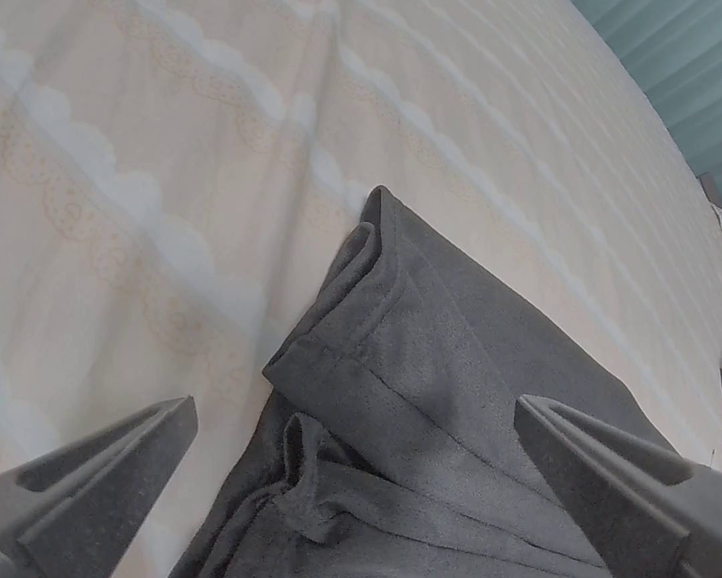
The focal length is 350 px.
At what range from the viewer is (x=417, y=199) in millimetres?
174

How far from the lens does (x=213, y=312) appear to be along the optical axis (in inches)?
4.41

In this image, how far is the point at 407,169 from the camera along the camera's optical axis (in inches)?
6.94

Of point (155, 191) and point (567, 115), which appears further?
point (567, 115)

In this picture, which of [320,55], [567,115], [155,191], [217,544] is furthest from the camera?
[567,115]

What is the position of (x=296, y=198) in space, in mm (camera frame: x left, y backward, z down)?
(27, -138, -37)

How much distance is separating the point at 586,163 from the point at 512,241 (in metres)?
0.204

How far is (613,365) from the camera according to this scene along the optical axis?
24.2 centimetres

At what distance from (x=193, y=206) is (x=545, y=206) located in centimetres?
23.9

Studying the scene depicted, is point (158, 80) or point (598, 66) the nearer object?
point (158, 80)

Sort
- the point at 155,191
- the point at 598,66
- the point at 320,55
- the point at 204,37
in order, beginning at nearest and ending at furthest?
the point at 155,191, the point at 204,37, the point at 320,55, the point at 598,66

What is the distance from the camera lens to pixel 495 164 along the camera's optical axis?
219 millimetres

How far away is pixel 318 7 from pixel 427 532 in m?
0.279

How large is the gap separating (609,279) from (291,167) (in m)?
0.285

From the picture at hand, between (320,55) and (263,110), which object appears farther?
(320,55)

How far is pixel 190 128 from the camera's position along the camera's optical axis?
121 millimetres

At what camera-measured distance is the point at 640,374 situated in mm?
269

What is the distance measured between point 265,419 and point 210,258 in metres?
0.058

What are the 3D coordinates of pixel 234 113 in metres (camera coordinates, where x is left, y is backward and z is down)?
(0.055, -0.132, -0.075)

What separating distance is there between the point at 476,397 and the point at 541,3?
2.451 ft

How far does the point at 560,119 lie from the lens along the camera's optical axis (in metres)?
0.311

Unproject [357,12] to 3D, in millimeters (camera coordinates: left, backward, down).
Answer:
(1, -193, -189)

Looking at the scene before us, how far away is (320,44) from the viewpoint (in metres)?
0.162
